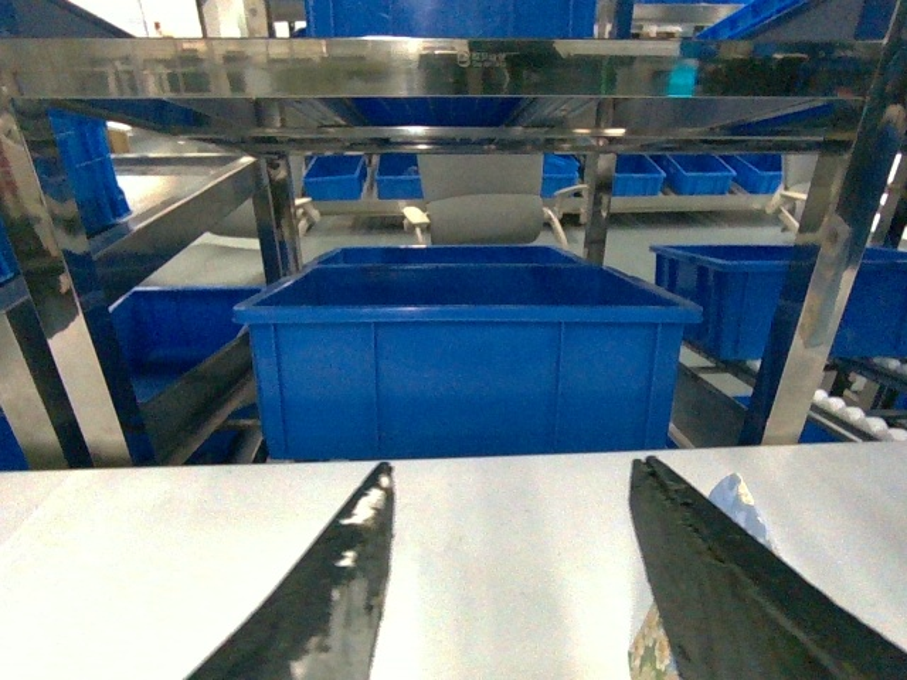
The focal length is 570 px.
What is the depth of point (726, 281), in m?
0.954
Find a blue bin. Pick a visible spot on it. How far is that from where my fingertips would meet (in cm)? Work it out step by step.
Where the fingertips would meet: pixel (521, 481), depth ~ 10.0 cm
Blue bin: pixel (543, 374), depth ~ 59.9 cm
Ahead = object depth - fingertip depth = 59.9 - 10.0 = 49.9 cm
Right of the fingertips ~ 6.6 cm
Down from the fingertips ~ 0.0 cm
Straight-line distance = sqrt(ahead**2 + right**2 + down**2) = sqrt(49.9**2 + 6.6**2 + 0.0**2) = 50.3 cm
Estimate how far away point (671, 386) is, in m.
0.617
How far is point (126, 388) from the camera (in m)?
0.527
